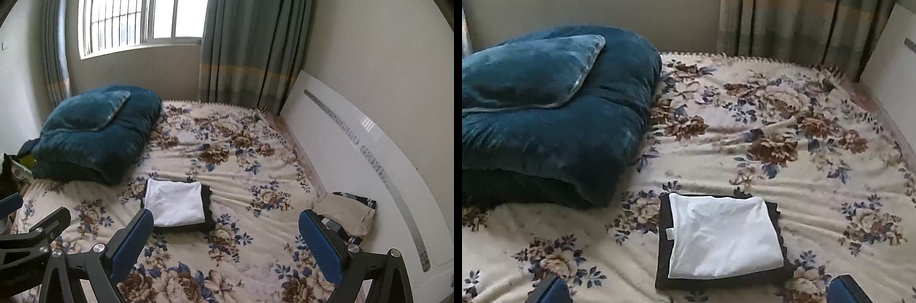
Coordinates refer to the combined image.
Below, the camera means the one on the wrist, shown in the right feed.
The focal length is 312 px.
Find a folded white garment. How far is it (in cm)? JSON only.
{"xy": [725, 236], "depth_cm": 66.2}
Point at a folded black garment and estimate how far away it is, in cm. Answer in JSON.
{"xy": [666, 248], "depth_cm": 66.9}
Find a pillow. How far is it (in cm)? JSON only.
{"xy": [522, 73], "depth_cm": 75.5}
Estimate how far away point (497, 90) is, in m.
0.737
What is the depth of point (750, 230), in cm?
66.8
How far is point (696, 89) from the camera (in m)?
1.107
